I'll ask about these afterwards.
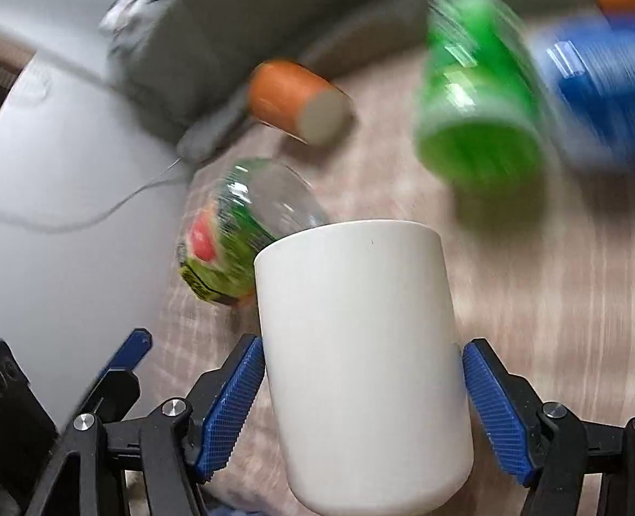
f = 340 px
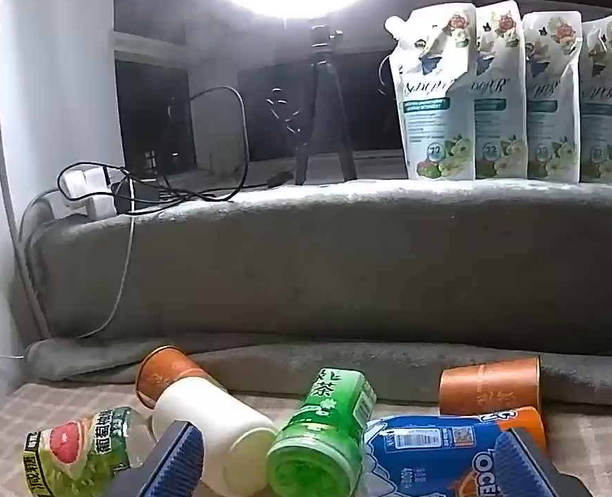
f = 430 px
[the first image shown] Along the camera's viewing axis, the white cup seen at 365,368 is 3.3 in out.
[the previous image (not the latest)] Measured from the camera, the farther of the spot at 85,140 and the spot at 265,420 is the spot at 85,140.
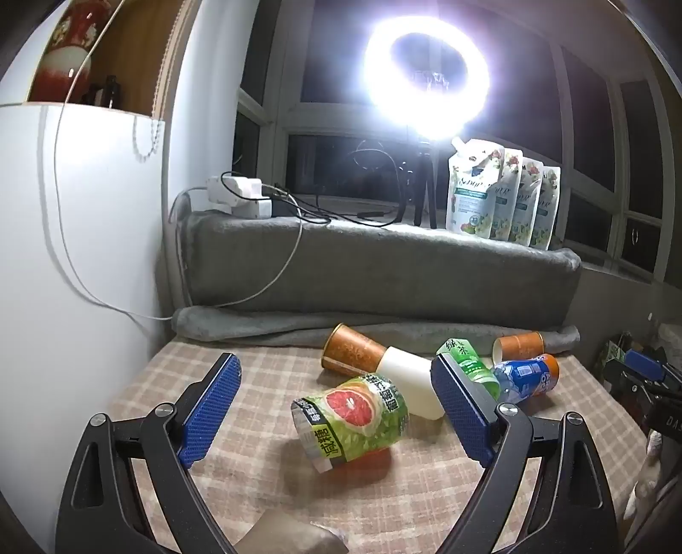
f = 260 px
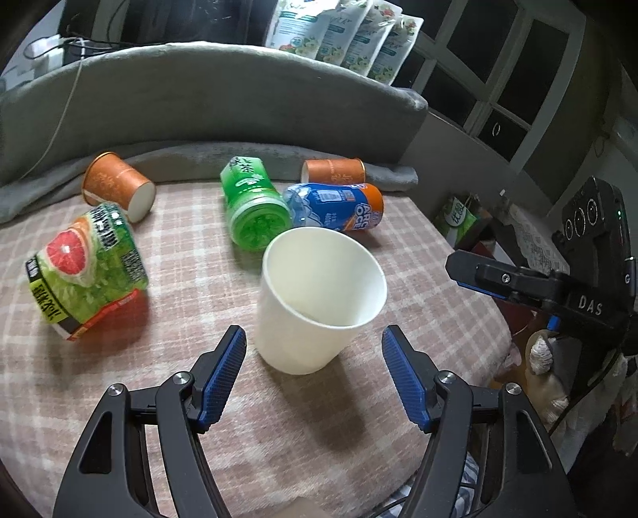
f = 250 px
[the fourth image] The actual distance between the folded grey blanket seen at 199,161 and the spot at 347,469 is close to 15.0 in.
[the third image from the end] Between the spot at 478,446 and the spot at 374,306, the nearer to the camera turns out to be the spot at 478,446.
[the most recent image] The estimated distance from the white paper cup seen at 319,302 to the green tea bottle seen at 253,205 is 4.1 in.
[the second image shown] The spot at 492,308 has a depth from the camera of 15.1 in.
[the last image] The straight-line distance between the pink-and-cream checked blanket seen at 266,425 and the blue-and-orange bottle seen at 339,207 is 8.8 in.
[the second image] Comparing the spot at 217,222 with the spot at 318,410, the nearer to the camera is the spot at 318,410.
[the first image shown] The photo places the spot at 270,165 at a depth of 8.9 in.
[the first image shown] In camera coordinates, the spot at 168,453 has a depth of 2.3 in.
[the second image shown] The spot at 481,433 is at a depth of 9.5 in.
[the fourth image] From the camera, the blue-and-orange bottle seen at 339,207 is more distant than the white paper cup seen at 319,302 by 2.8 in.
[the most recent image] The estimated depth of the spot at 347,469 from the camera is 5.4 in.
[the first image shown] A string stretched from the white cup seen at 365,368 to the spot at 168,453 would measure 2.1 in.
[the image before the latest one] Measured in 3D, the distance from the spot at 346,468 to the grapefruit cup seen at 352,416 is 2.9 in.
